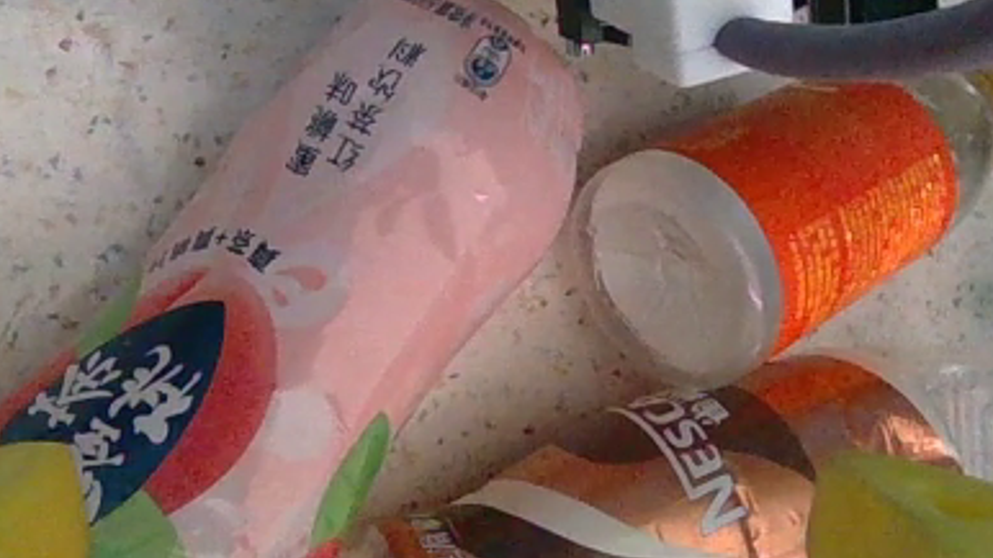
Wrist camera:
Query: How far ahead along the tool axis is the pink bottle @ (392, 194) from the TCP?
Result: 3 inches
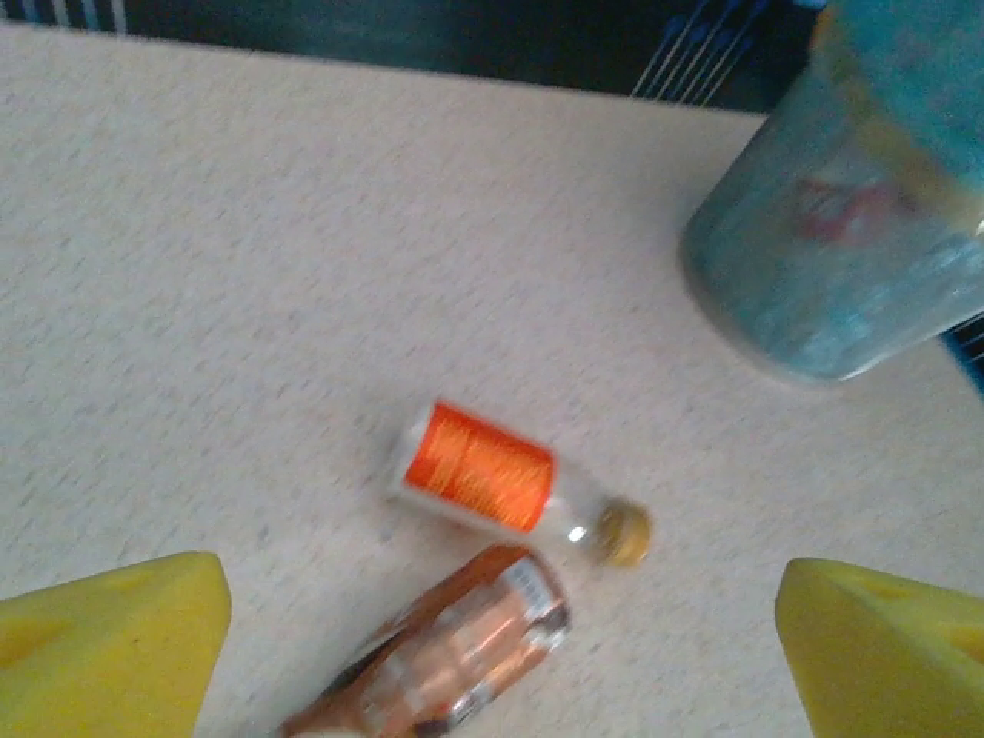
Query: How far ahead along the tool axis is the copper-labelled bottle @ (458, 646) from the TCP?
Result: 4 inches
